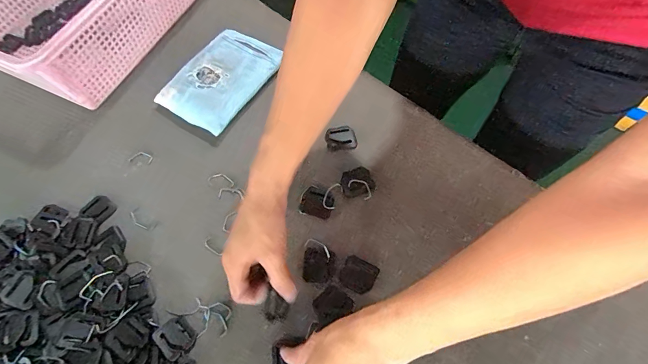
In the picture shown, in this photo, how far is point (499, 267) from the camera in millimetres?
222

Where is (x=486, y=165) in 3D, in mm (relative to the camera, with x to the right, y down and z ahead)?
(203, -21, 450)

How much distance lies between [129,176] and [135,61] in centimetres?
19.0

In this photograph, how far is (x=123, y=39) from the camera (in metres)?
0.50

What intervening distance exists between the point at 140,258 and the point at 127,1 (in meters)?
0.34

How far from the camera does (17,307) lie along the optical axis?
383 millimetres

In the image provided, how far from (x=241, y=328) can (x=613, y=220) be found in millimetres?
336

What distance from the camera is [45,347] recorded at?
0.36 m

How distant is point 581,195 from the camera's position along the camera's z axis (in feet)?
0.69

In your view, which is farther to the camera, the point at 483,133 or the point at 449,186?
the point at 483,133

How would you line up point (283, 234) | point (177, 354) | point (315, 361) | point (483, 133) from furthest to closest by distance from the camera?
point (483, 133), point (177, 354), point (283, 234), point (315, 361)

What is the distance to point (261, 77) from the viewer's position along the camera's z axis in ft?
1.66

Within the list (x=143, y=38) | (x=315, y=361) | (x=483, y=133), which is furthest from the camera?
(x=483, y=133)

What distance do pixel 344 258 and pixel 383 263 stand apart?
4.5cm

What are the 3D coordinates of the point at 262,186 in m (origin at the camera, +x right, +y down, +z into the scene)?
(-0.054, 0.004, 0.315)

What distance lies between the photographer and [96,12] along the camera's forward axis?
443mm

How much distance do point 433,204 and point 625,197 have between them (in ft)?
0.80

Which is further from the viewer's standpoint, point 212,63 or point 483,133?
point 483,133

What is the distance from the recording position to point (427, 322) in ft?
0.82

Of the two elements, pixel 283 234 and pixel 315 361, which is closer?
pixel 315 361

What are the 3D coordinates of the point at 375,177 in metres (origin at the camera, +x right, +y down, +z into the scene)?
(0.064, -0.005, 0.449)

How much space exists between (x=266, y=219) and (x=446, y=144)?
0.27 m

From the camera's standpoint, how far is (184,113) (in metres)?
0.48
